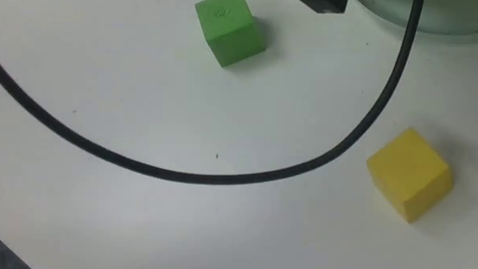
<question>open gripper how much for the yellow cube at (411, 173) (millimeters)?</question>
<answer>39</answer>
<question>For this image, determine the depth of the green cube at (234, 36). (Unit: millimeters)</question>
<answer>494</answer>
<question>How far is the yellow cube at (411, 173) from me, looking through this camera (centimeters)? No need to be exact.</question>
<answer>41</answer>
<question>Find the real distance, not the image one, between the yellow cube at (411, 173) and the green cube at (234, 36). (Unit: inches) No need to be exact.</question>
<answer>6</answer>
